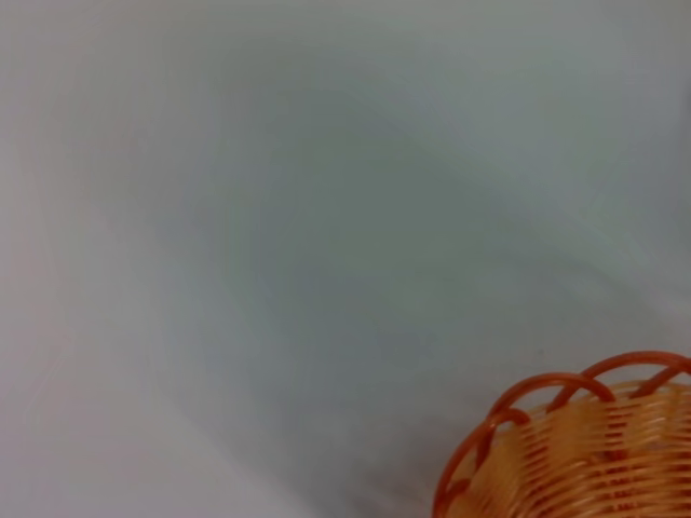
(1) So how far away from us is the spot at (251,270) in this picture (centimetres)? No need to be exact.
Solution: 24 cm.
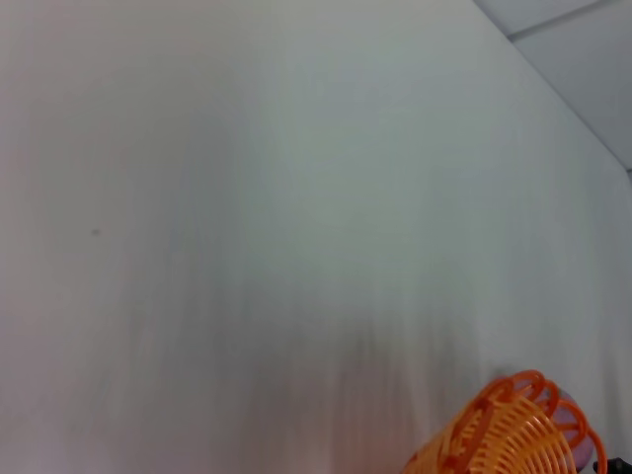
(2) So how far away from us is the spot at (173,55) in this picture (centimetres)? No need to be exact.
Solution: 22 cm.
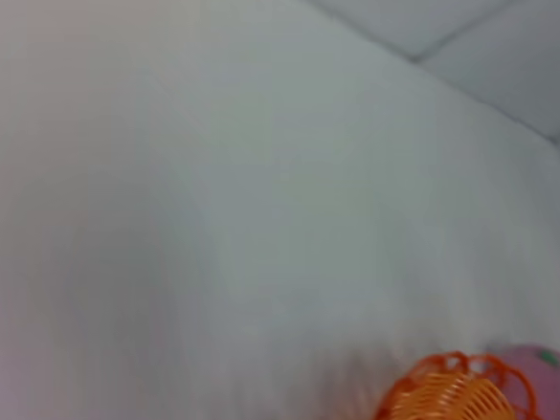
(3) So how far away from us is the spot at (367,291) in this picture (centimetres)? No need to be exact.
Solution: 33 cm.
